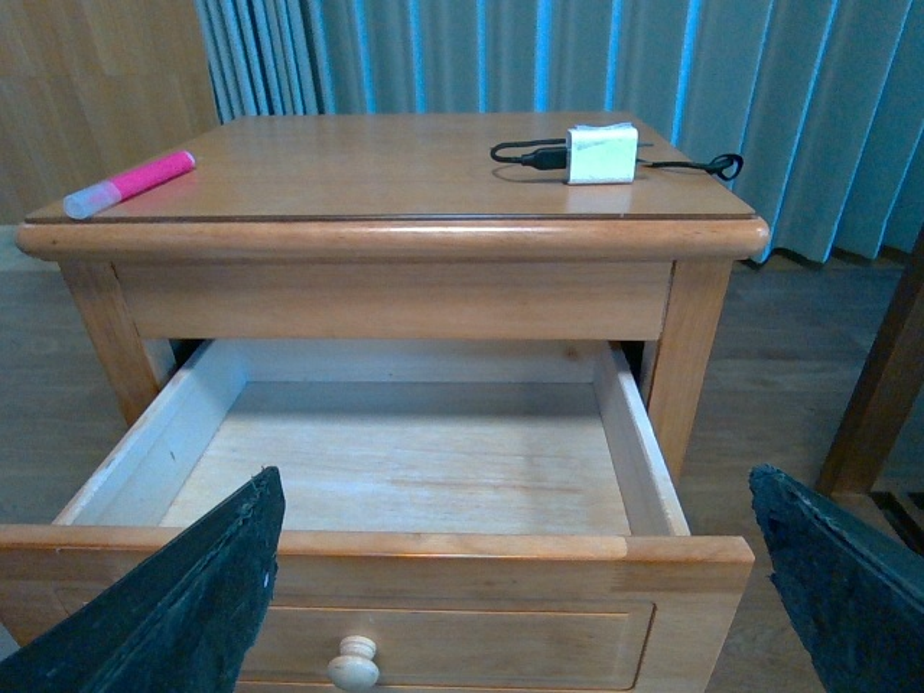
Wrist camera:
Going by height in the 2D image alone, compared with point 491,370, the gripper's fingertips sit lower.
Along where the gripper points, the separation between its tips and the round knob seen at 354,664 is 0.086m.
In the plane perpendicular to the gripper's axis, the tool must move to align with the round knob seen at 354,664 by 0.060m left and 0.197m down.
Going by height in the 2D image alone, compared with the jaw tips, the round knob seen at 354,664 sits lower.
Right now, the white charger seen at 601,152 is 0.359m from the gripper tips.
